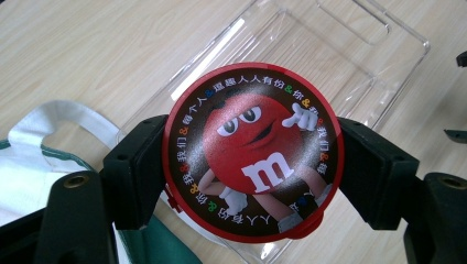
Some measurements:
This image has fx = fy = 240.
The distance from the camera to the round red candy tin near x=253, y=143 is 3.3 inches.
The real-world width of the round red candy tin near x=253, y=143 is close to 2.5 inches.
